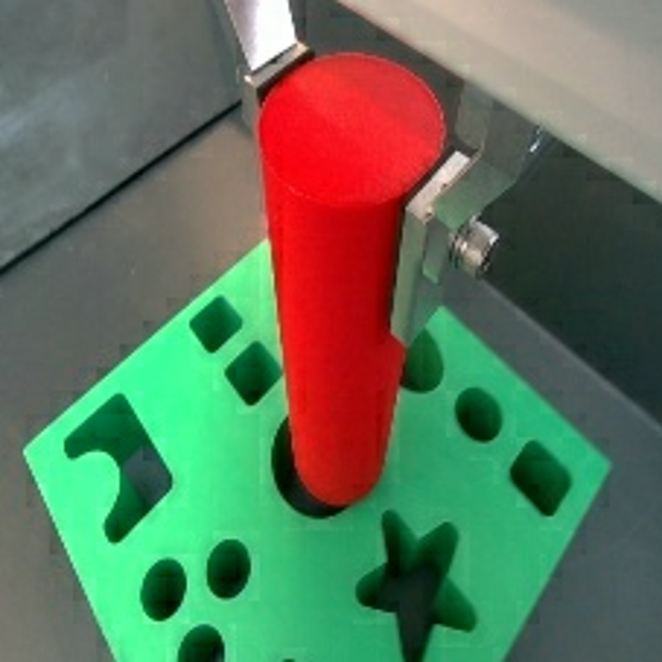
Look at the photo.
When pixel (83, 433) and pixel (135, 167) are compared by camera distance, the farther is pixel (135, 167).
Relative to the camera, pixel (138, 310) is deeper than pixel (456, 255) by 248 mm.
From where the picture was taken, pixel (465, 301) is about 364 mm away.
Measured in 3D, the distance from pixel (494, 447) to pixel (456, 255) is 165 mm.
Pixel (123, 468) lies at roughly 298 mm from the camera.
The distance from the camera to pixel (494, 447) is 252 mm.
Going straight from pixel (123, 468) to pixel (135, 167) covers 236 mm.
